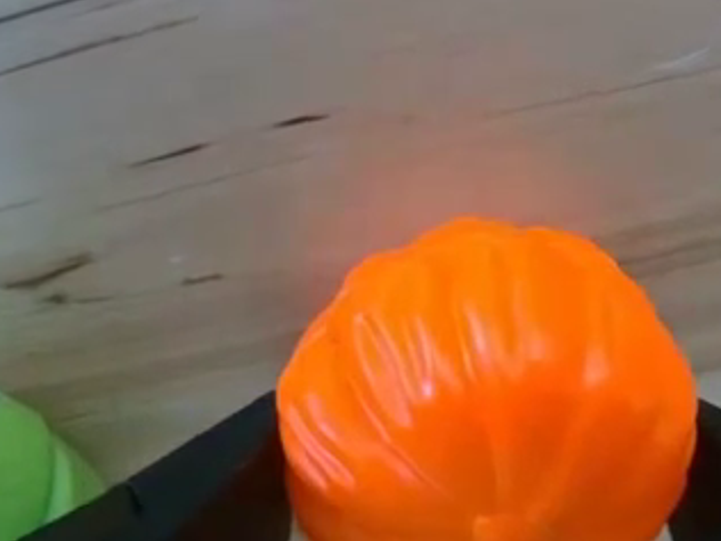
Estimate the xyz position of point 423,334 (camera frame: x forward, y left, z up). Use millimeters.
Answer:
(79, -7, -7)

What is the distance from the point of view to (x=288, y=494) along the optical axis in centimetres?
8.9

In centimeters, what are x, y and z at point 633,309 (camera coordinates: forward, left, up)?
(8.2, -3.1, -0.4)

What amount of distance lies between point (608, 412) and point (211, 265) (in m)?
0.057

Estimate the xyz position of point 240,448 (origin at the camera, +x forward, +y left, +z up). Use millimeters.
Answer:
(85, 13, -20)

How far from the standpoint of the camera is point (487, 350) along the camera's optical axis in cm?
7.7

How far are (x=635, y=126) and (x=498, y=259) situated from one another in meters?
0.028

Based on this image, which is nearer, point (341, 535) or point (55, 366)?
point (341, 535)

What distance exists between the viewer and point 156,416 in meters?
0.119

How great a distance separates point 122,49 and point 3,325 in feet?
0.150

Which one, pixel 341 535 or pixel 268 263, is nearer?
pixel 341 535

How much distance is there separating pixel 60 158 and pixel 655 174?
0.077 metres

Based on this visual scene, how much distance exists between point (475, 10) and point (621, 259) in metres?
0.041

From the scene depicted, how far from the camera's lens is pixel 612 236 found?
102 mm

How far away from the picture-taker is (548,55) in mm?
89

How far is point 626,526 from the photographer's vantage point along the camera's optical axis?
0.080 metres

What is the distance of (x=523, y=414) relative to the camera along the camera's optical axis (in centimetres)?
7.5

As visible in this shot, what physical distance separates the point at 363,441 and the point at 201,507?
0.72 inches

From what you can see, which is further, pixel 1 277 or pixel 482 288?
pixel 1 277

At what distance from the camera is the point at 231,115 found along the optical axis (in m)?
0.094

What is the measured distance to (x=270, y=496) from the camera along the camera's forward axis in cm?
9.0
